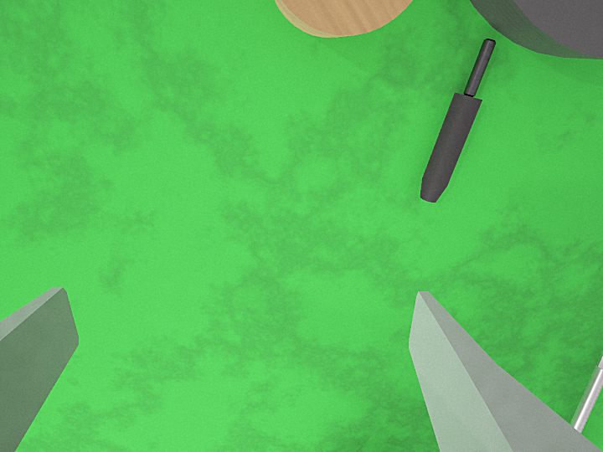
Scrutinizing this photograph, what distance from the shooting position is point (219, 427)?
8.02 inches

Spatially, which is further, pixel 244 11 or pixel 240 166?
pixel 240 166

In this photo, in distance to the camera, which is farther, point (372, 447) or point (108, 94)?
point (372, 447)

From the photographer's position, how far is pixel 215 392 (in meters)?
0.194

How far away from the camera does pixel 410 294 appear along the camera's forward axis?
6.92 inches

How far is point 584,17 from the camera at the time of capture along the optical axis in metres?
0.111

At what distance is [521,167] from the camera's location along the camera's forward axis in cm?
15.4

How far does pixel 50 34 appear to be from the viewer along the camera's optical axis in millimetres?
128

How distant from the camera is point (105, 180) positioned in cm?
14.8

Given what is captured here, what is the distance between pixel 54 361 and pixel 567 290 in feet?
0.639

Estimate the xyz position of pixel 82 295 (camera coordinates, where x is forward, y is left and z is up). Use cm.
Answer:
(16.8, 9.1, -2.9)

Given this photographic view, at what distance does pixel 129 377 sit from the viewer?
0.615 ft

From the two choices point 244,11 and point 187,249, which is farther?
point 187,249

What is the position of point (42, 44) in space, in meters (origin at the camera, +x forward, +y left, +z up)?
(0.129, 0.083, 0.058)

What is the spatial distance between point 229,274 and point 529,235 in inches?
4.93

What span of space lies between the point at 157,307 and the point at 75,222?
4.7cm

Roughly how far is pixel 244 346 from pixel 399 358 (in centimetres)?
7.3

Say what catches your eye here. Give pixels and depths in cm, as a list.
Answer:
- plug [455,130]: 13.8 cm
- screwdriver [589,397]: 19.3 cm
